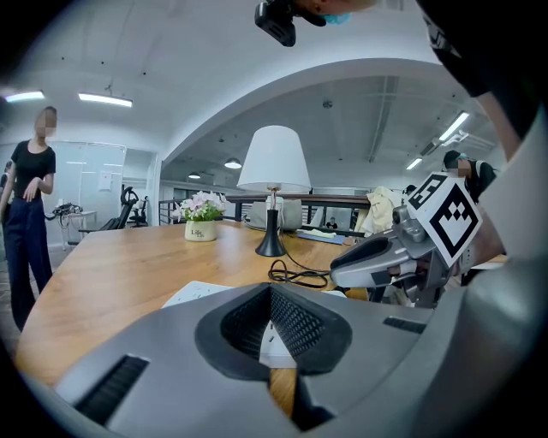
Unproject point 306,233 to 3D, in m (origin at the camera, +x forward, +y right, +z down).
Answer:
(0.672, 0.183, 0.074)

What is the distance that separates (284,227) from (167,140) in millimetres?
4426

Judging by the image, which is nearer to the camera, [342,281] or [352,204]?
[342,281]

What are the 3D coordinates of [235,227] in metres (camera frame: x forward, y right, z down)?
(0.777, -0.231, 0.054)

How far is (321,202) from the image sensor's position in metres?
0.812

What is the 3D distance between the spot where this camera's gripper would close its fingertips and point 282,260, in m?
0.238

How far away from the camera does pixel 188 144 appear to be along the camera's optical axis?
2229 mm

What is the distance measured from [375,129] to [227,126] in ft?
12.706

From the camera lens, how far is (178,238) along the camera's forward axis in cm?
45.8

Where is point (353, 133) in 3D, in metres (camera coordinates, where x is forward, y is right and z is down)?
(2.732, 2.139, -2.271)

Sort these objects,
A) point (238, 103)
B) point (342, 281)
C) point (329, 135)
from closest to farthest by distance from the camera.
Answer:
point (342, 281), point (238, 103), point (329, 135)

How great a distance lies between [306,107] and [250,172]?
300.7 cm

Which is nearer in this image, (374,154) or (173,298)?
(173,298)

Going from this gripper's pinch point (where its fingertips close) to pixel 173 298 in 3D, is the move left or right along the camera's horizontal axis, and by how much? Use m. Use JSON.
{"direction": "left", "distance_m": 0.132}

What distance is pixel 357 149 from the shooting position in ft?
11.130

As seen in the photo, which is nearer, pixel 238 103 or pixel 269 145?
pixel 269 145

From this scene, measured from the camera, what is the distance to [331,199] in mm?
770

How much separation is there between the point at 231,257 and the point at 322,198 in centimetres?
68.3

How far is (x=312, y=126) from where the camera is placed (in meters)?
2.760

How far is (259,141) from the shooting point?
0.307 metres

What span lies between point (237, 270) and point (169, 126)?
181.96 inches

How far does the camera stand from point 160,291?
157 millimetres

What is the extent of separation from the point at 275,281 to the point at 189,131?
2945 millimetres

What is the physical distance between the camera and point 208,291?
15.6 cm

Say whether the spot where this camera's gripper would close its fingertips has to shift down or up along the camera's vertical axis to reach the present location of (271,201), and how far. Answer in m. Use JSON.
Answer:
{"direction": "up", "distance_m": 0.108}

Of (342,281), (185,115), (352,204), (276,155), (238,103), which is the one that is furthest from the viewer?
(185,115)

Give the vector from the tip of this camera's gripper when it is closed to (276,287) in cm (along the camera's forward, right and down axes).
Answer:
(-1.4, -0.4, 0.2)
